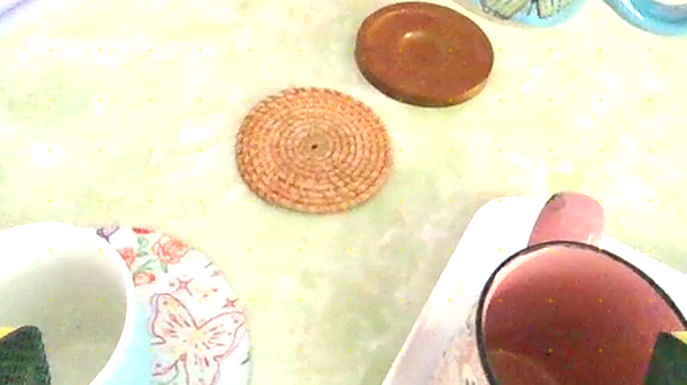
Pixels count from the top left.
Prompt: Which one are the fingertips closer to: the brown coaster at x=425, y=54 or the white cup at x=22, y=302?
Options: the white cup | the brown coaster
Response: the white cup

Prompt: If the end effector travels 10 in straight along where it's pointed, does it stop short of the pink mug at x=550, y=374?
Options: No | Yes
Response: No

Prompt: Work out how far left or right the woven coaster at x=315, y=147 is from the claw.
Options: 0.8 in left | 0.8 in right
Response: 0.8 in left

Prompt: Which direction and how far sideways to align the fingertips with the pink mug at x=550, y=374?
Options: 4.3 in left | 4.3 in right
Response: 4.3 in right

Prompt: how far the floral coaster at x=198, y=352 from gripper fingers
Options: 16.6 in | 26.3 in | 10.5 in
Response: 10.5 in

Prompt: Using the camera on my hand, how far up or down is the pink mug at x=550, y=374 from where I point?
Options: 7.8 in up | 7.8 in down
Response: 7.8 in down

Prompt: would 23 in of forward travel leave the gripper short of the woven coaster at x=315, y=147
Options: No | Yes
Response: No

